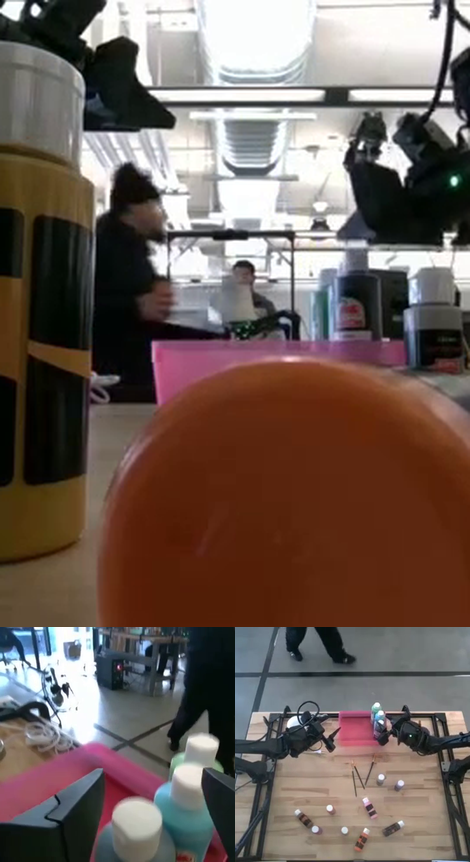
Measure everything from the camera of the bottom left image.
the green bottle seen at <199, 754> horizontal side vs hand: right
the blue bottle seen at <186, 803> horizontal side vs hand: right
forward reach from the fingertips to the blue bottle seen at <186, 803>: 0.026 metres
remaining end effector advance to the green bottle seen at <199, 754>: 0.069 metres
